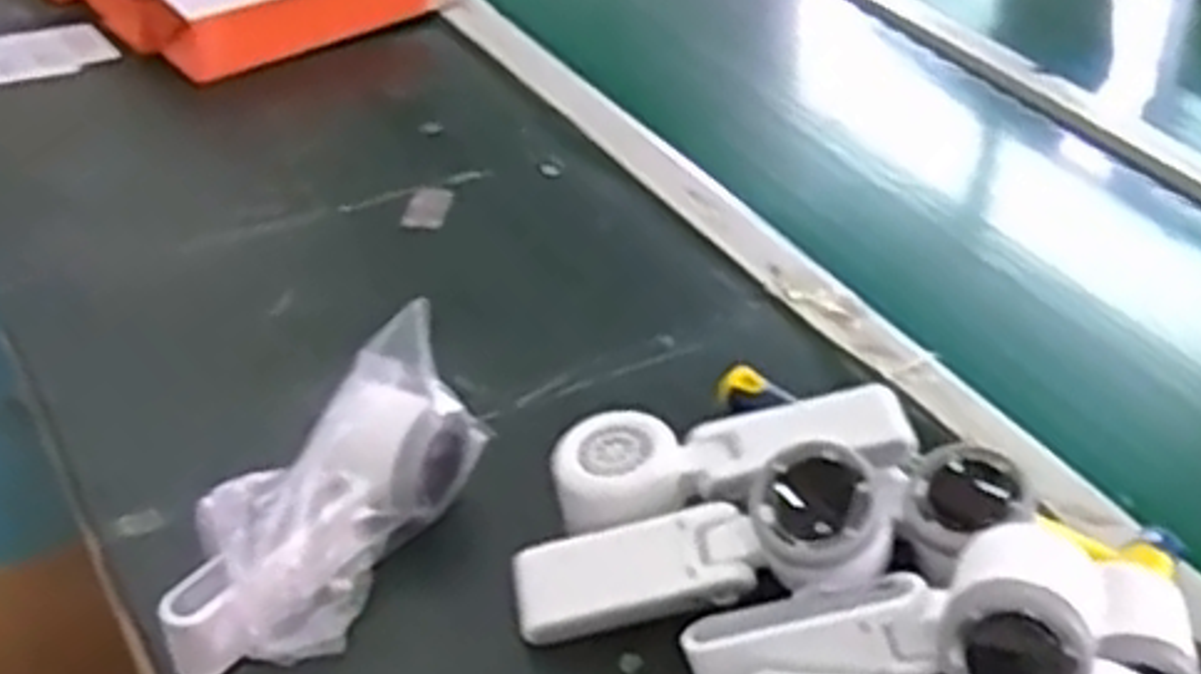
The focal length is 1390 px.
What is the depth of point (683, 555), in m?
0.595
